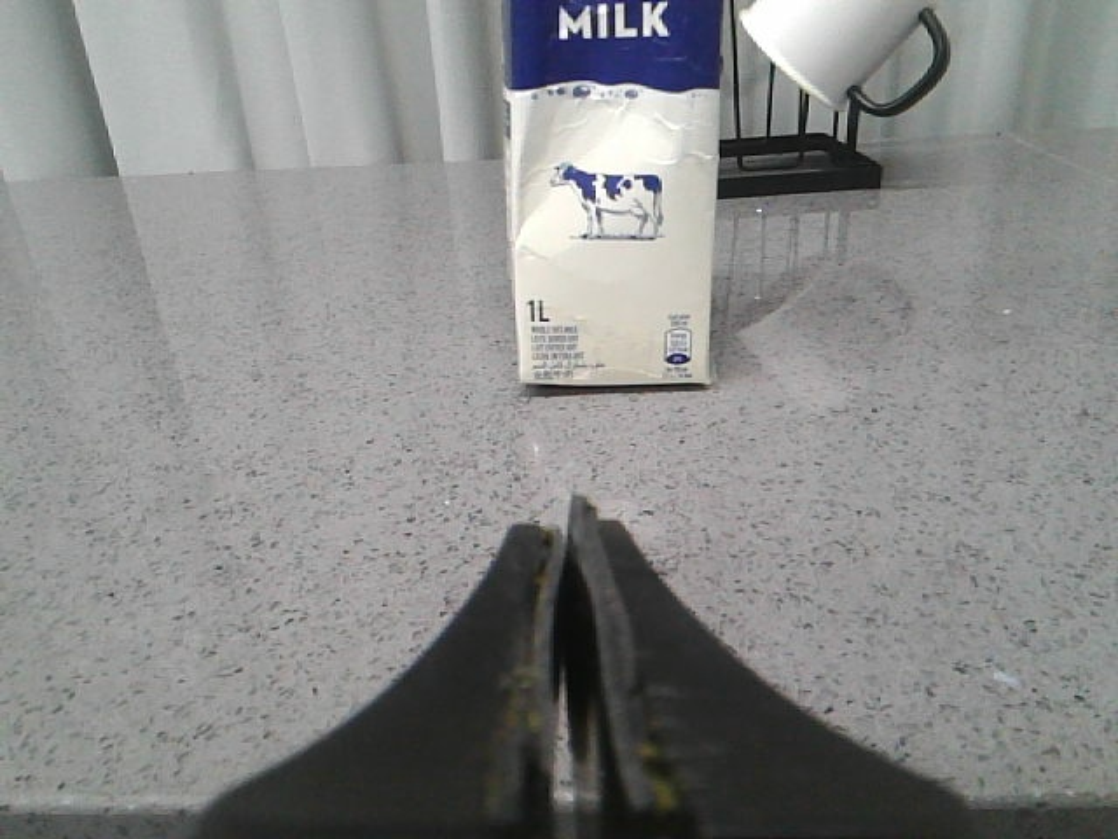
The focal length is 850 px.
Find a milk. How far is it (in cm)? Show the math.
Location: (612, 245)
Edge pixels: (507, 194), (717, 194)
Span in the image = 717 − 507 = 210 px
Real span ≈ 7.3 cm
Distance = focal length × real span / span in the image = 850 × 7.3 / 210 = 29.5 cm
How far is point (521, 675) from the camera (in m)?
0.08
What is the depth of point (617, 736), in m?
0.07
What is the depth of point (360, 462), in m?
0.30
